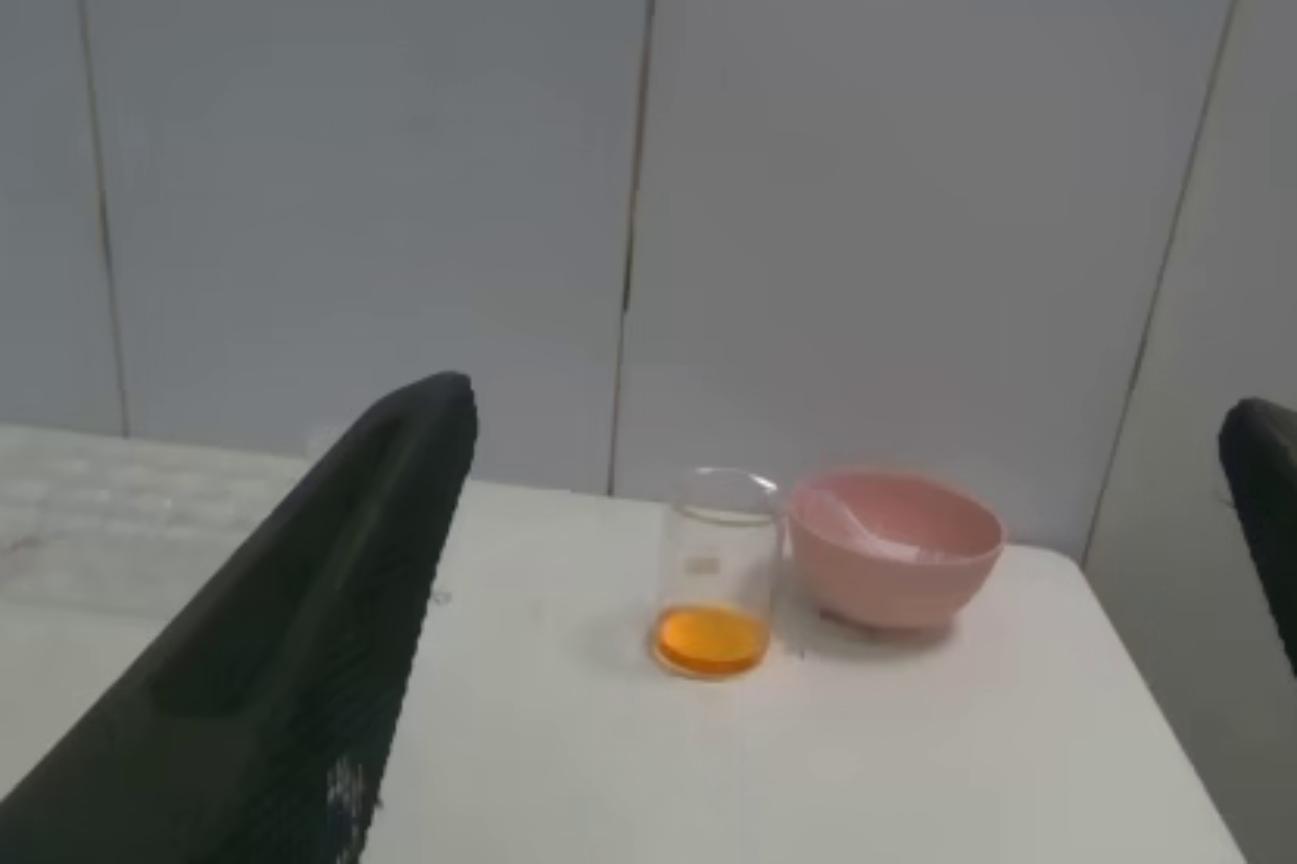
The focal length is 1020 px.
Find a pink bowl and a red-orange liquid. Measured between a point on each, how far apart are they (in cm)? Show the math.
Pink bowl: at (899, 587), depth ≈ 63.4 cm
Red-orange liquid: at (712, 640), depth ≈ 62.0 cm
Difference across the image ≈ 12.0 cm
Depth difference = 63.4 − 62.0 = 1.4 cm
Total distance = √(difference across the image² + depth difference²) = √(12.0² + 1.4²) = 12.1 cm
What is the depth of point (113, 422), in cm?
82.1
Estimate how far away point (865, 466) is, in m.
0.824
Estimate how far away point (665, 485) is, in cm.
83.5
